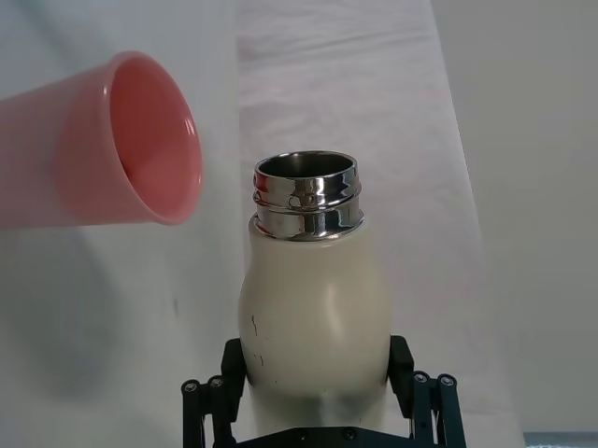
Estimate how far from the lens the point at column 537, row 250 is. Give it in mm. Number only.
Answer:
718
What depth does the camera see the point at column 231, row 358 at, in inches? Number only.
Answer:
6.3
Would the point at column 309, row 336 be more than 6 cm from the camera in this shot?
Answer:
yep
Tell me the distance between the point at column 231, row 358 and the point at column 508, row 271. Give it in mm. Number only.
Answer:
717
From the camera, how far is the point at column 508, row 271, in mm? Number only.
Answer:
722
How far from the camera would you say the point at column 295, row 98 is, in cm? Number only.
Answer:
59.4
